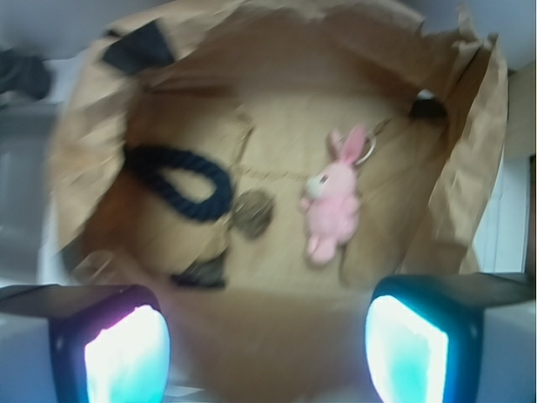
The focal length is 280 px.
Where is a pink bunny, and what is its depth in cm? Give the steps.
Position in the image: (331, 201)
Edges: (324, 264), (337, 132)
Size in the image = √((337 - 324)² + (264 - 132)²) = 133 px
True size ≈ 10.8 cm
Distance = focal length × true size / size in the image = 280 × 10.8 / 133 = 22.7 cm
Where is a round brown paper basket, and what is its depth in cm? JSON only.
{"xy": [470, 168], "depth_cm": 13.6}
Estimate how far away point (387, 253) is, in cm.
23.5
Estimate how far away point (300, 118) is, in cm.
24.2
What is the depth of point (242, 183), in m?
0.242
